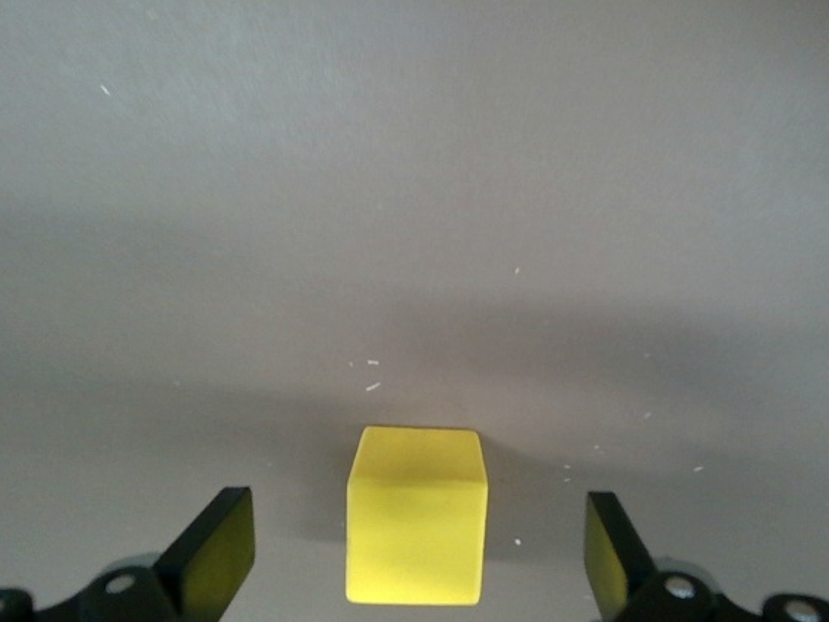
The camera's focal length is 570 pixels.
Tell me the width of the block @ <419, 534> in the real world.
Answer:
Approximately 49 mm.
